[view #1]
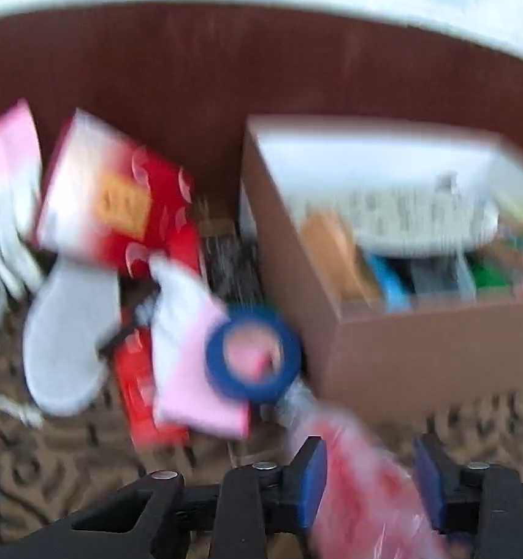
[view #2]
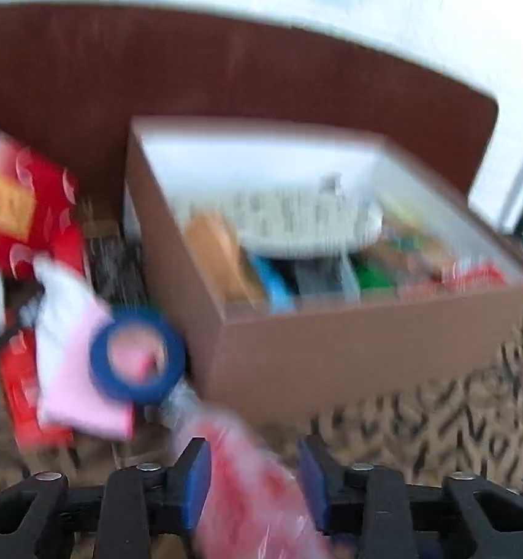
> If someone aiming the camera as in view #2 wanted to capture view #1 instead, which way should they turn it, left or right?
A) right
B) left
B
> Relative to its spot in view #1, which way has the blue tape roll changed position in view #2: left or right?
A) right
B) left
B
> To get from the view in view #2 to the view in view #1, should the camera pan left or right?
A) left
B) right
A
